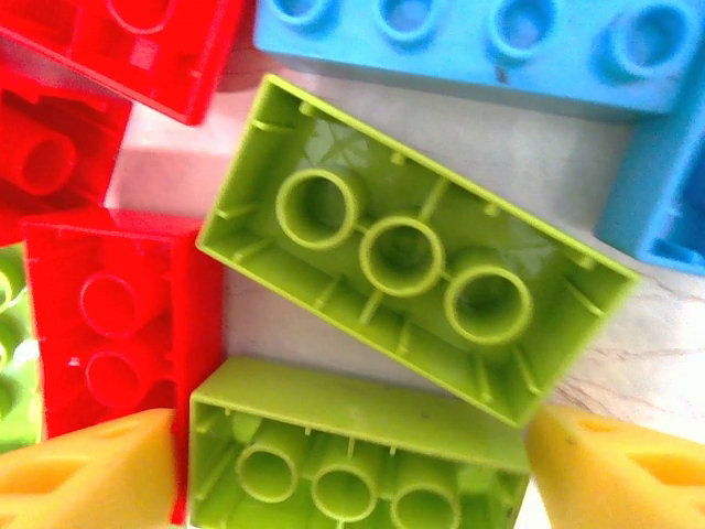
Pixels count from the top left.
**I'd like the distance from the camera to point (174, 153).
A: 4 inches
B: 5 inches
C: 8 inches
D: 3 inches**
A: 4 inches

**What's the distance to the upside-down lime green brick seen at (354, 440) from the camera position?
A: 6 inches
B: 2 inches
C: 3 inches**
C: 3 inches

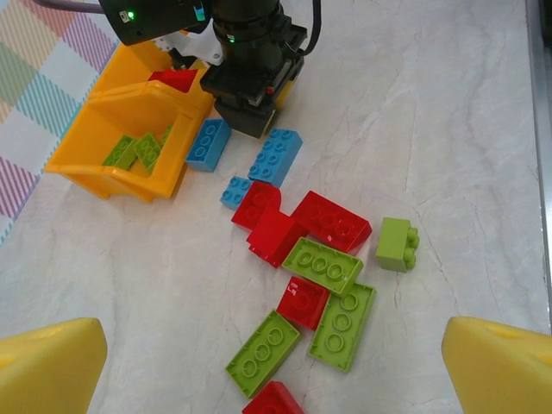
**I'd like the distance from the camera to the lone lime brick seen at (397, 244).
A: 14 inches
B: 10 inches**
B: 10 inches

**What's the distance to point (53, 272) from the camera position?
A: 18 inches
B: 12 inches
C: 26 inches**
A: 18 inches

